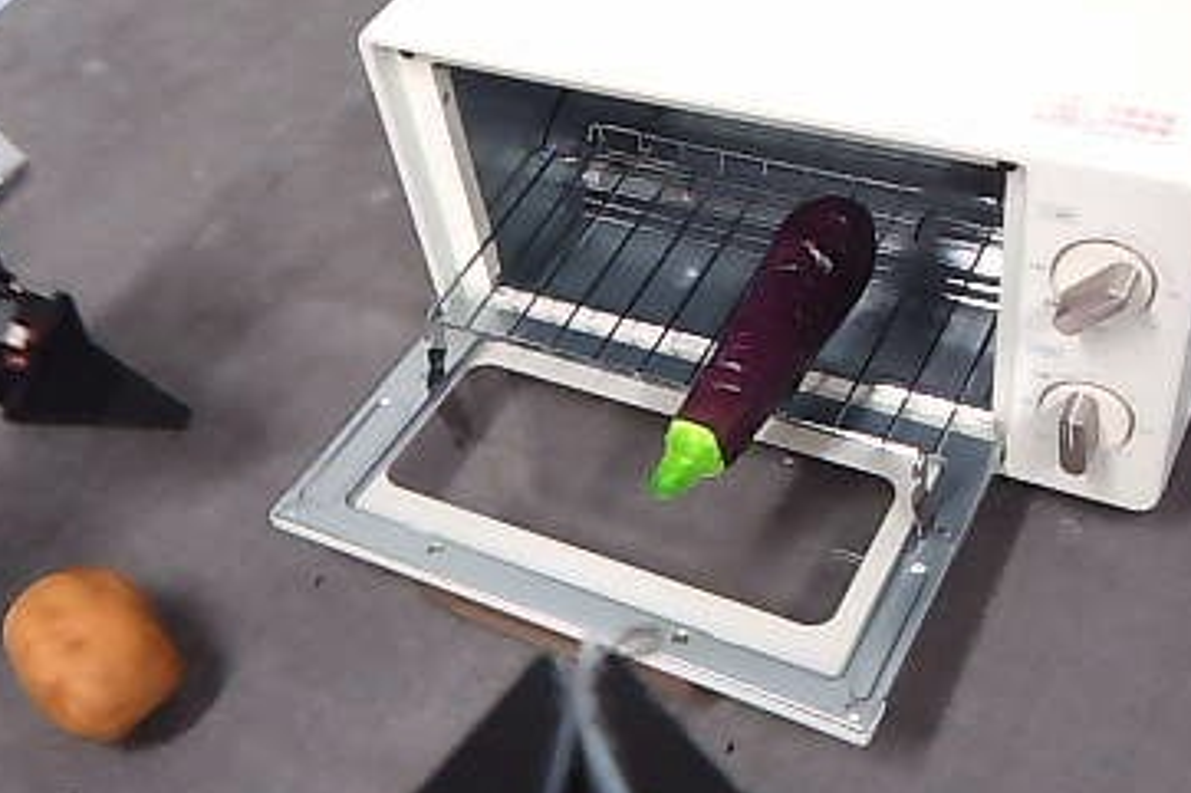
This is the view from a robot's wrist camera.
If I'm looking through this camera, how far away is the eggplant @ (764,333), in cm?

The range from the camera to the eggplant @ (764,333) is 61.5 cm.

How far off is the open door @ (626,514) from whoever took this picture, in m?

The distance from the camera to the open door @ (626,514) is 0.702 m.

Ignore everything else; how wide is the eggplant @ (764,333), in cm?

The eggplant @ (764,333) is roughly 3.7 cm across.

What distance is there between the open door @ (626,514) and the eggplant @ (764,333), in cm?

A string stretched from the open door @ (626,514) to the eggplant @ (764,333) would measure 13.2 cm.

